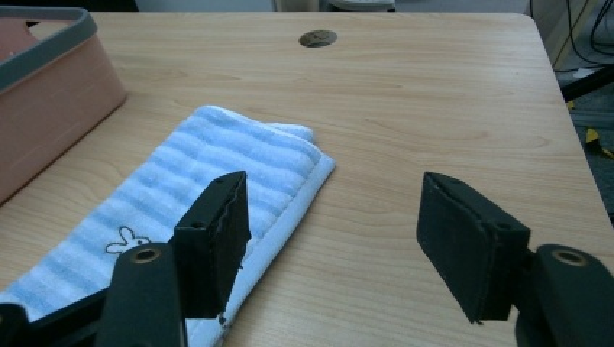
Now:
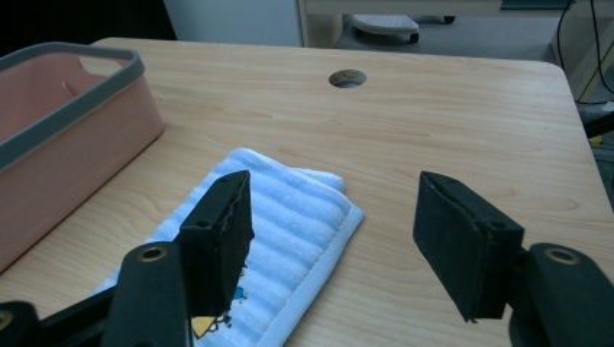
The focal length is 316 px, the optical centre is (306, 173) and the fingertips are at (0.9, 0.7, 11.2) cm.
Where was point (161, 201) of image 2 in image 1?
[123, 166]
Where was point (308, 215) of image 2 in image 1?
[276, 165]
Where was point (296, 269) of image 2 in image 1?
[263, 217]
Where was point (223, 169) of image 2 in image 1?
[187, 127]
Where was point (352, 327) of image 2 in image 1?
[324, 271]
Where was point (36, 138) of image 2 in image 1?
out of view
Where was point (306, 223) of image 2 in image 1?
[274, 173]
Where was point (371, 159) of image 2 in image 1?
[342, 112]
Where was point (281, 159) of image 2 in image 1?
[248, 114]
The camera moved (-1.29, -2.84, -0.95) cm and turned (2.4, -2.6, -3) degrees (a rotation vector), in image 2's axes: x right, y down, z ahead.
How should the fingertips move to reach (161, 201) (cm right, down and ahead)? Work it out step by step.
Same point in image 1: (123, 166)
Lens distortion: small
Corrected for the turn = (123, 166) rotated by (-2.4, 2.6, 3) degrees = (142, 170)
Disparity in y = 170 − 201 = -31 px
Pixels from centre = 170 − 173 = -3 px
Depth = (focal length × move down − pixels from centre × move ahead) ÷ disparity = (316 × (-2.84) − (-3) × (-0.95)) ÷ (-31) = (-897.44 − 2.85) ÷ (-31) = -900.29 ÷ (-31) = 29.0 cm
Right of the camera = (x − centre x) × depth ÷ focal length = (161 − 306) × 29.0 ÷ 316 = -13.3 cm
Down from the camera = (y − centre y) × depth ÷ focal length = (201 − 173) × 29.0 ÷ 316 = 2.6 cm
From the fingertips = (right, down, depth) − fingertips = (-13.3, 2.6, 29.0) − (0.9, 0.7, 11.2) = (-14.2, 1.9, 17.8) cm
If I closed now, would that point be between the fingertips? no
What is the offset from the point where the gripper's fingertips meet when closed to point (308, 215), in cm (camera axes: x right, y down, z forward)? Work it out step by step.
Same point in image 1: (276, 165)
Lens distortion: small
Corrected for the turn = (276, 165) rotated by (-2.4, 2.6, 3) degrees = (291, 177)
Disparity in y = 177 − 215 = -38 px
Pixels from centre = 177 − 173 = 4 px
Depth = (focal length × move down − pixels from centre × move ahead) ÷ disparity = (316 × (-2.84) − 4 × (-0.95)) ÷ (-38) = (-897.44 − (-3.8)) ÷ (-38) = -893.64 ÷ (-38) = 23.5 cm
Right of the camera = (x − centre x) × depth ÷ focal length = (308 − 306) × 23.5 ÷ 316 = 0.1 cm
Down from the camera = (y − centre y) × depth ÷ focal length = (215 − 173) × 23.5 ÷ 316 = 3.1 cm
From the fingertips = (right, down, depth) − fingertips = (0.1, 3.1, 23.5) − (0.9, 0.7, 11.2) = (-0.8, 2.4, 12.3) cm
If I closed now, would that point be between the fingertips? no
